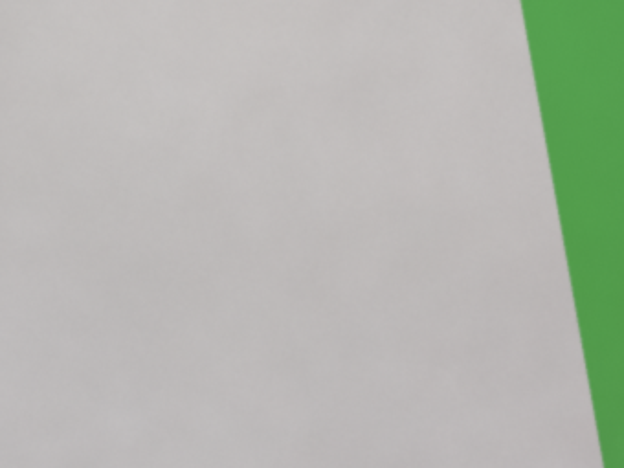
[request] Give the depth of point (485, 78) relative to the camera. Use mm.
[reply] ~163 mm.
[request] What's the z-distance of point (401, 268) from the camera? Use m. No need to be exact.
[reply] ~0.17 m.
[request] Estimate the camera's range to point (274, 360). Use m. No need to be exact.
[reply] ~0.17 m.
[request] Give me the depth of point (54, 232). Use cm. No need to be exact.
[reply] ~17 cm.
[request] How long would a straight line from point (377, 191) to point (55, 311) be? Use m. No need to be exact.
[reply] ~0.06 m.
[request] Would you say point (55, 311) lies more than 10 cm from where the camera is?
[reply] Yep.
